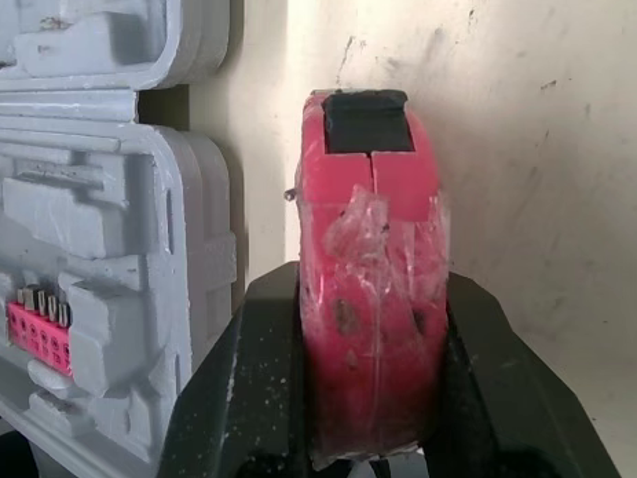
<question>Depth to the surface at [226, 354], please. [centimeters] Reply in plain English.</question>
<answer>The surface at [226, 354] appears at a camera distance of 6.8 centimeters.</answer>
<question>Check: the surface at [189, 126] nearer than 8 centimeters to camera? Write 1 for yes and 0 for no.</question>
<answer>0</answer>
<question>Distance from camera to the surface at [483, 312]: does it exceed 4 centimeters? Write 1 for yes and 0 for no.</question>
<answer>1</answer>
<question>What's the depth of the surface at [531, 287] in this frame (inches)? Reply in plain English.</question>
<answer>The camera sees the surface at [531, 287] at a depth of 3.9 inches.</answer>
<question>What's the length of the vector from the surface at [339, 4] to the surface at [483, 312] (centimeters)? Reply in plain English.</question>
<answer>The surface at [339, 4] and the surface at [483, 312] sit about 7.3 centimeters from each other.</answer>
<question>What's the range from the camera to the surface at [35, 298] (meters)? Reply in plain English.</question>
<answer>Relative to the camera, the surface at [35, 298] sits at a depth of 0.194 meters.</answer>
